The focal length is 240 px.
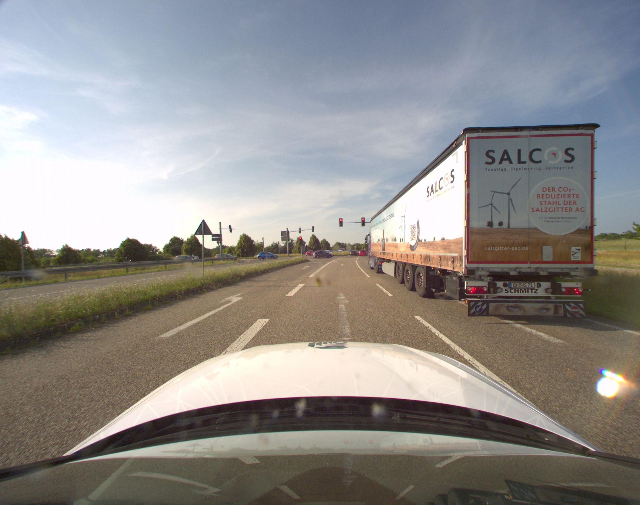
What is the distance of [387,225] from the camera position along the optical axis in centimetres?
1231

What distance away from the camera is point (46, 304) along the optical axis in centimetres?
505

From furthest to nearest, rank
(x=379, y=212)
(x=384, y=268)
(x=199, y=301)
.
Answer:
1. (x=379, y=212)
2. (x=384, y=268)
3. (x=199, y=301)

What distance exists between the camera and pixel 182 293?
824 centimetres

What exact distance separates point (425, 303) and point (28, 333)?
8.52 m

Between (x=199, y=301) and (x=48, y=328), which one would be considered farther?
(x=199, y=301)

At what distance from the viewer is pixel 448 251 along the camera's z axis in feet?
18.6

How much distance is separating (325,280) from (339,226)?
28044mm

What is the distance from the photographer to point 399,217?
10060mm

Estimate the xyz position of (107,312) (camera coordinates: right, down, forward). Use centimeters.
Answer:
(-509, 143, 562)

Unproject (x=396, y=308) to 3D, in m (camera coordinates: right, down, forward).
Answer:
(1.85, 1.46, 6.19)

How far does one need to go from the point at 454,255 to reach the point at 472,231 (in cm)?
78

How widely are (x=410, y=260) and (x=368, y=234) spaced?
12386 mm

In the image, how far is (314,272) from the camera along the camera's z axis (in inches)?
678

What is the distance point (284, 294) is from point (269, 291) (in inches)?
35.0

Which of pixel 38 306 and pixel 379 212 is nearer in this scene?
pixel 38 306

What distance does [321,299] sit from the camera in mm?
7459

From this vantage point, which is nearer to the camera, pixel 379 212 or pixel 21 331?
pixel 21 331

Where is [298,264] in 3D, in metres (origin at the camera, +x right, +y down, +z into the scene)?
(-3.09, 1.53, 28.57)

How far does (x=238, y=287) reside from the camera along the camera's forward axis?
1051cm

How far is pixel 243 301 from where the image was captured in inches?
293

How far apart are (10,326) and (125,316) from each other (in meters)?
1.76

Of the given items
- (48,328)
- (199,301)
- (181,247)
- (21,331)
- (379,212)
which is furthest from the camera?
(181,247)
